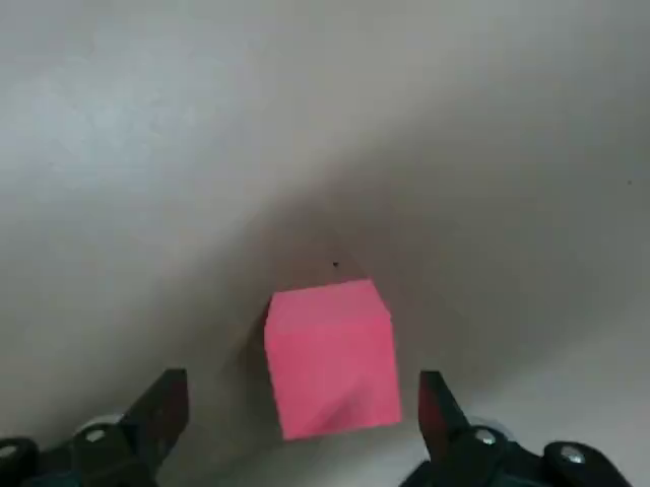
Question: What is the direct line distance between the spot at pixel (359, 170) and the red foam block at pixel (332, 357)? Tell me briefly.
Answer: Looks like 10.7 centimetres.

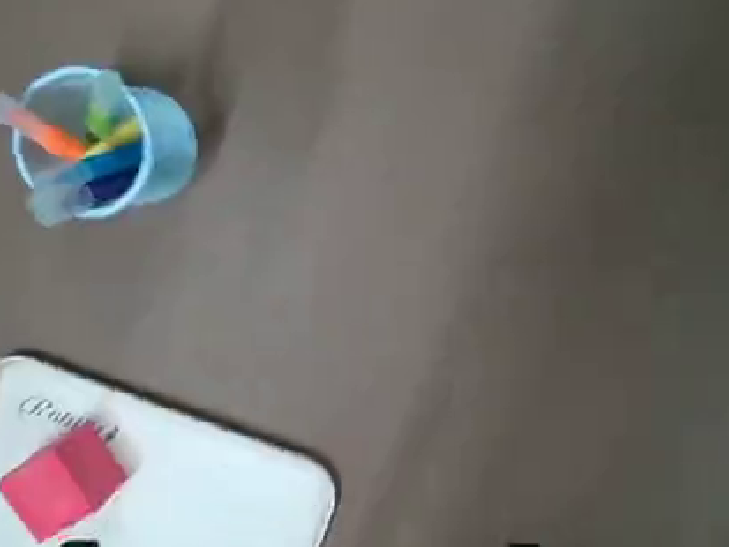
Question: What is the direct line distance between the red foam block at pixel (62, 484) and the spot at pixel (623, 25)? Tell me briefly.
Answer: Looks like 51.5 centimetres.

